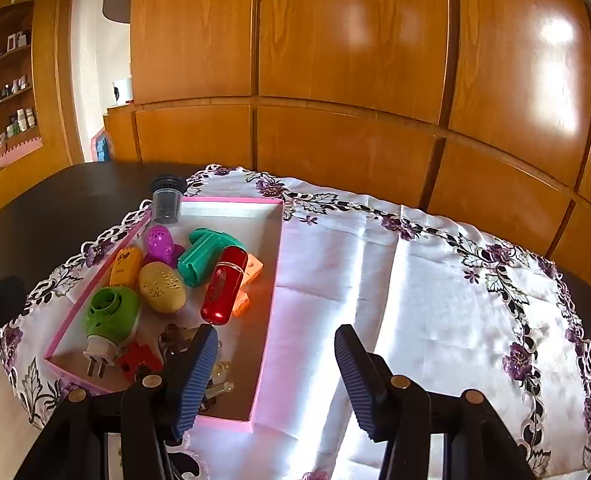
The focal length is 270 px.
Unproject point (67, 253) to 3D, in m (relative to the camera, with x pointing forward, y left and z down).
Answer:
(0.298, 0.348, 0.014)

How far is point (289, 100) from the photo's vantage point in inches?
19.40

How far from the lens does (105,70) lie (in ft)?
3.374

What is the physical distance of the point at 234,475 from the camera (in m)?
0.120

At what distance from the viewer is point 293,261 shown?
0.315 meters

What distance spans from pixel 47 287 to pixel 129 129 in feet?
1.916

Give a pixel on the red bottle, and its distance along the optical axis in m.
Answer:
[224,285], 0.217 m

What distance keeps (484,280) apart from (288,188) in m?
0.375

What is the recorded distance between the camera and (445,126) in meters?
0.421

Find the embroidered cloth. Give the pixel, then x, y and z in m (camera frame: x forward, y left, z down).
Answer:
[433, 302], at (0.283, -0.166, 0.072)

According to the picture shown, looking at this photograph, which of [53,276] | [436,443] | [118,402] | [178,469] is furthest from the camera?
[53,276]

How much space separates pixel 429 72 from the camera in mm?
376

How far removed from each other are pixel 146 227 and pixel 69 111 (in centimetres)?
185.8

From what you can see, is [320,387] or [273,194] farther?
[273,194]

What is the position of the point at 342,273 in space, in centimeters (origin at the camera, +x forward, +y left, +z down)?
(30.8, -5.5, 3.8)

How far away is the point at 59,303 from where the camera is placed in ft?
0.714

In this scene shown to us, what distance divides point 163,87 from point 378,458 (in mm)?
785

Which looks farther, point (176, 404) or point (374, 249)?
point (374, 249)

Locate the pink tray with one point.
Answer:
(268, 285)

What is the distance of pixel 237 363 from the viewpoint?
19.7cm
